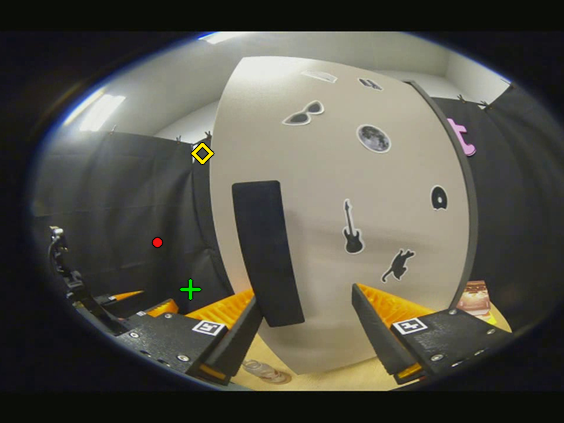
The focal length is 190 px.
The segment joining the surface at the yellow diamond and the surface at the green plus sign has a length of 1.13 m.
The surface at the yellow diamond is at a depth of 1.22 m.
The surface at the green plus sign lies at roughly 1.19 m from the camera.
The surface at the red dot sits 1.20 m from the camera.
